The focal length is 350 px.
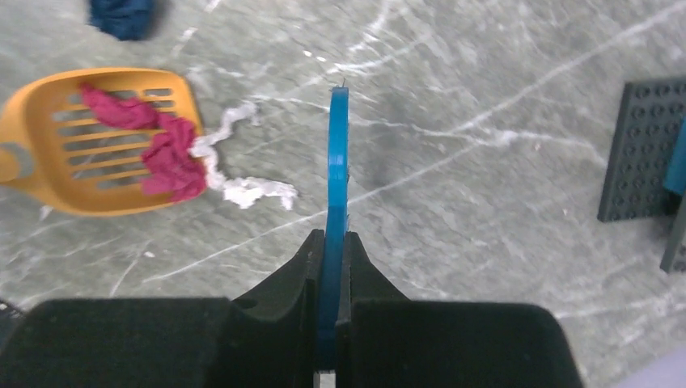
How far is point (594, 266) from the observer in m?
0.358

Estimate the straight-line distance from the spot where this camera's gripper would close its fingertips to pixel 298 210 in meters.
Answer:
0.166

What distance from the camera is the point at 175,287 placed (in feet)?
1.094

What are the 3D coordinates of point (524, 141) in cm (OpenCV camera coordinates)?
(15.0, -4.4, 29.9)

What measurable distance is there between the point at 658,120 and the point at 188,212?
15.91 inches

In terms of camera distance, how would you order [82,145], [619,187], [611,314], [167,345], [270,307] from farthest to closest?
1. [611,314]
2. [619,187]
3. [82,145]
4. [270,307]
5. [167,345]

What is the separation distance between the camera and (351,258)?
10.4 centimetres

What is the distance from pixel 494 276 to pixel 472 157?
0.133 metres

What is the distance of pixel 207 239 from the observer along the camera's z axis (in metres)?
0.316

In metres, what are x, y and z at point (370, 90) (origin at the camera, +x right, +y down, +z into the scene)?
(0.017, -0.079, 0.274)

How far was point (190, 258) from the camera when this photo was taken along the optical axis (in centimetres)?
32.2

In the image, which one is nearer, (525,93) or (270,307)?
(270,307)

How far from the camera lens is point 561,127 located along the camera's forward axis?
11.64 inches

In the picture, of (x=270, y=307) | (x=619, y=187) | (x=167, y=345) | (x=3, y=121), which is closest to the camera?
(x=167, y=345)

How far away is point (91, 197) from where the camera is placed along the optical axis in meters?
0.261

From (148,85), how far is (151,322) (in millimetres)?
272

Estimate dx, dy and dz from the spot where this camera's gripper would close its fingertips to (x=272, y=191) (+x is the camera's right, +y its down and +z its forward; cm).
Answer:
(-5.9, -1.9, 14.6)

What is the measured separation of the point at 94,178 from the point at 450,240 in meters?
0.306

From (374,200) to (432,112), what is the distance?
89 millimetres

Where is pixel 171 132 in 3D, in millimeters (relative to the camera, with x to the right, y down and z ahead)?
(-136, -45, 267)

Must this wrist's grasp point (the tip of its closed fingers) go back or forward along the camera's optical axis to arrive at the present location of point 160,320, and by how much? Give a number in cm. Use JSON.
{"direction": "back", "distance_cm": 11.6}

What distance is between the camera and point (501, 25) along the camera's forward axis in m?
0.261

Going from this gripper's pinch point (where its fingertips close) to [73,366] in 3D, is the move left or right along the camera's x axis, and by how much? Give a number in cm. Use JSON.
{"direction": "left", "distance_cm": 1.8}

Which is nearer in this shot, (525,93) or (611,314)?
(525,93)

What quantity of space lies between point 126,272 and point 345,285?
12.61 inches

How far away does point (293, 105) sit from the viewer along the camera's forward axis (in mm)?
274

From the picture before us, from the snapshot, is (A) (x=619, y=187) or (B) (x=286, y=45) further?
(A) (x=619, y=187)
